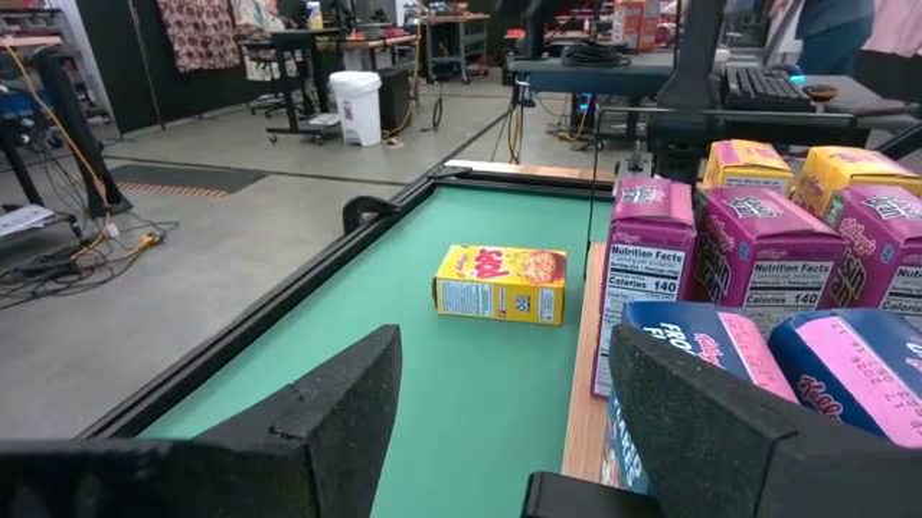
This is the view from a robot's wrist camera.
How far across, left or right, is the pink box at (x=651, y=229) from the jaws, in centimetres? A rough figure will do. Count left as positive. -8
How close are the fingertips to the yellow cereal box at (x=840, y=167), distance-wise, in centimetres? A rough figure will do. 31
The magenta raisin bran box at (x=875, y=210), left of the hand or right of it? right
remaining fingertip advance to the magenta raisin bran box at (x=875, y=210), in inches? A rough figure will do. 6
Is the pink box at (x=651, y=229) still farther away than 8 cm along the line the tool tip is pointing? Yes.
